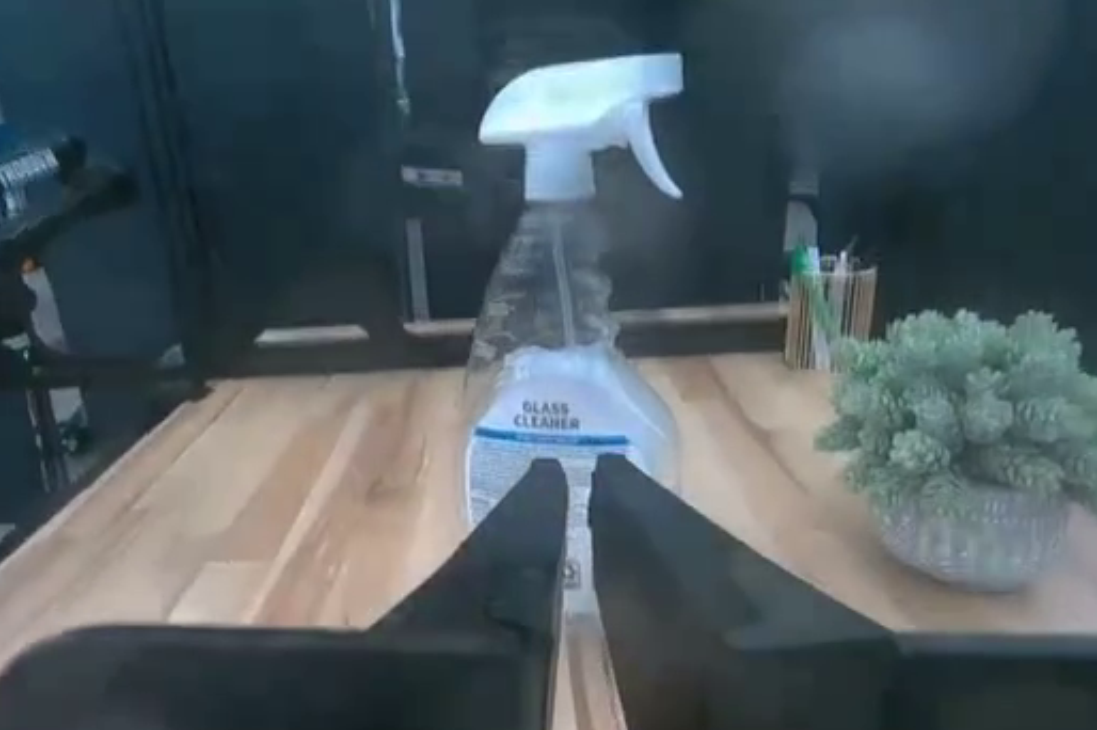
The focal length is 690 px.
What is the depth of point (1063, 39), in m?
0.641
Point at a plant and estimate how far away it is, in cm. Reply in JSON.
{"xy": [967, 402], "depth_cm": 33.8}
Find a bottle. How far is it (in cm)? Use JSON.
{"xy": [560, 402], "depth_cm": 32.4}
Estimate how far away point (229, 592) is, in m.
0.411
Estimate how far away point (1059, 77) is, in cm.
65.2
